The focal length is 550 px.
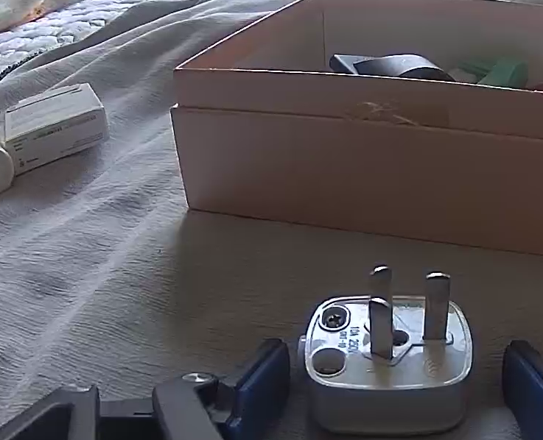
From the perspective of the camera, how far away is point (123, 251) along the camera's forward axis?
23.4 centimetres

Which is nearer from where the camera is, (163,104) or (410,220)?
(410,220)

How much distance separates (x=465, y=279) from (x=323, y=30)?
246 millimetres

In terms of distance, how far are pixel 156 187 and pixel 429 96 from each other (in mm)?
150

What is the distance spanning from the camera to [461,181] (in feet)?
0.649

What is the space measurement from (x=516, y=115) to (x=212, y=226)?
135 mm

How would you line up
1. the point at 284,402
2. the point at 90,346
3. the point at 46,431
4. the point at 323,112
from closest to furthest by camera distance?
the point at 46,431 → the point at 284,402 → the point at 90,346 → the point at 323,112

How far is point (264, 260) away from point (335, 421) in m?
0.101

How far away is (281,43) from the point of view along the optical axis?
0.323 meters

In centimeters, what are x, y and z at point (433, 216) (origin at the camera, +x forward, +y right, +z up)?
(21.0, 6.4, 0.1)

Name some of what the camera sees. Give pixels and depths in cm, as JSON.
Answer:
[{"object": "grey plug adapter", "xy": [387, 392], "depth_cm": 11.6}, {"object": "box", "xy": [410, 175], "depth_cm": 20.5}]

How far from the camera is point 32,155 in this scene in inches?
12.70

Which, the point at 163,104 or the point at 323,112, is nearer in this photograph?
the point at 323,112

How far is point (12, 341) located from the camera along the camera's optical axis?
0.191 m

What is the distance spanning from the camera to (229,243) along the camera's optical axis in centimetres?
23.1

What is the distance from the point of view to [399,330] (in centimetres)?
12.9

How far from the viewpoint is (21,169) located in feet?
1.053

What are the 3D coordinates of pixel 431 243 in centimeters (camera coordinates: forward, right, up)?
(21.6, 6.5, -0.9)
